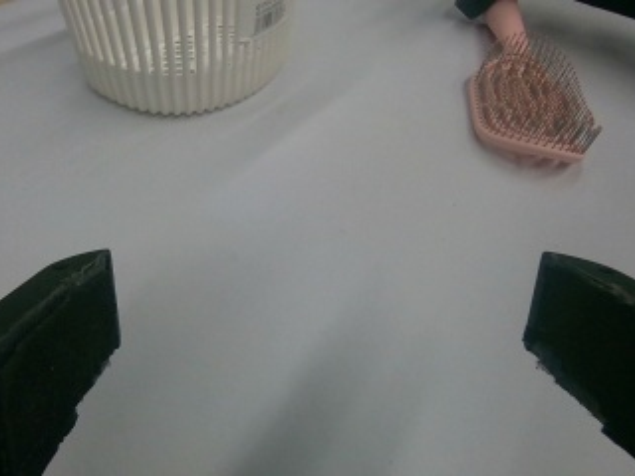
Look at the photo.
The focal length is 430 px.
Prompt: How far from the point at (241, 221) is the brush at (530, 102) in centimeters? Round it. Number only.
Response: 23

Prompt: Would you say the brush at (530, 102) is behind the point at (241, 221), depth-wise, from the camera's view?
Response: yes

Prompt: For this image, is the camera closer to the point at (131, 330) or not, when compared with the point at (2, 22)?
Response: yes

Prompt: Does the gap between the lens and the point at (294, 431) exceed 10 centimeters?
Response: yes

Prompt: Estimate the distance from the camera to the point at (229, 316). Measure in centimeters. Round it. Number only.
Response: 19

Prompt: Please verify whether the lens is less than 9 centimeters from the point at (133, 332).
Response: no

